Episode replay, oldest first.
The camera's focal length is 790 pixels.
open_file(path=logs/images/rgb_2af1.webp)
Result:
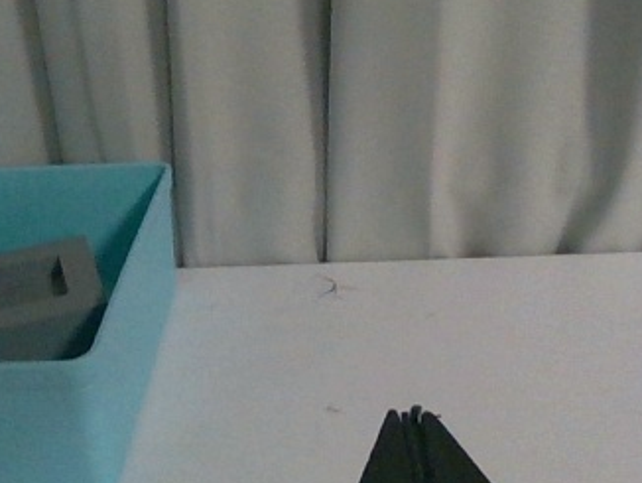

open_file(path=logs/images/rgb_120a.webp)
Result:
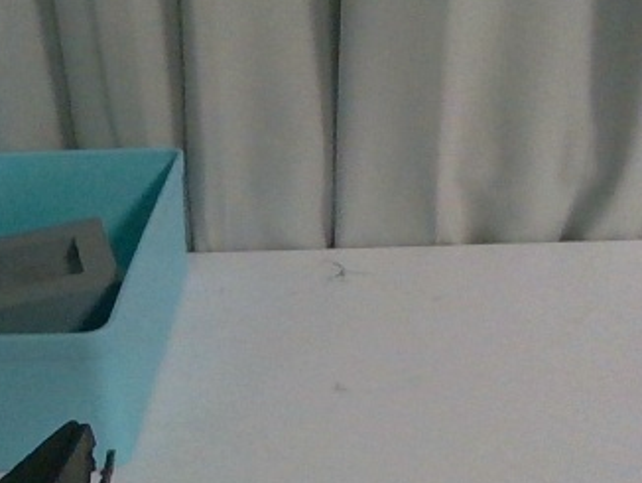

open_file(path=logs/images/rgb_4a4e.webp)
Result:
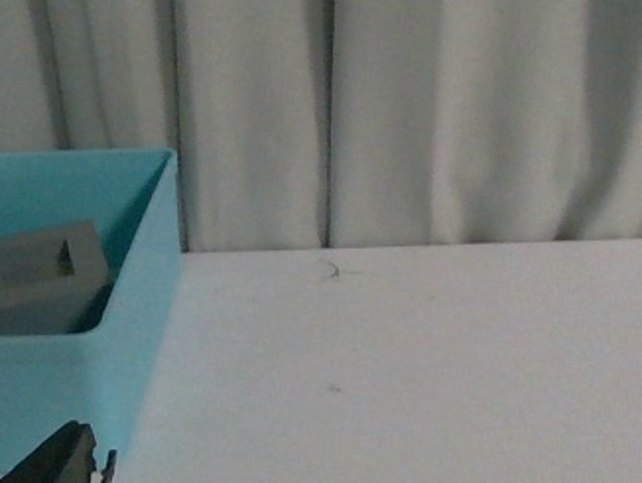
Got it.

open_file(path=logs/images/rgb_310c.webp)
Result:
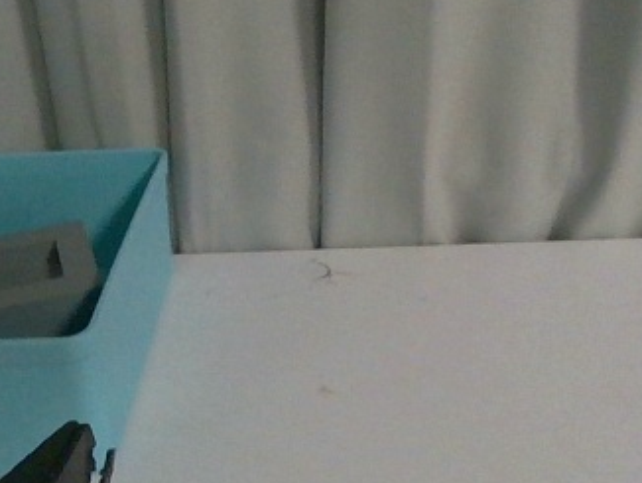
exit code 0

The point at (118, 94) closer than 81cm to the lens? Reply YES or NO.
YES.
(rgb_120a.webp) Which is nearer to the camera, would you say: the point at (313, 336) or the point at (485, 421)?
The closer one is the point at (485, 421).
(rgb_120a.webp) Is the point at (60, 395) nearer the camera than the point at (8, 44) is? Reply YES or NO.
YES.
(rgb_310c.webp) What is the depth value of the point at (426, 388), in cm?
50.2cm or so.
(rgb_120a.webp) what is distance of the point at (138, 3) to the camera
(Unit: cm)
Maybe 52.9cm.
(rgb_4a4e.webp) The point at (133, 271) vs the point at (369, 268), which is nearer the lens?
Pretty sure it's the point at (133, 271).
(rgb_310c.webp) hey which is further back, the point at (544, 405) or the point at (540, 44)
The point at (540, 44), it's more distant.
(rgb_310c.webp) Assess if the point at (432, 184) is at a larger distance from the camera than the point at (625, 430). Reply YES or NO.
YES.
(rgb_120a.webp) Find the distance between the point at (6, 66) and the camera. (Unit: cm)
I'd estimate 55.7cm.
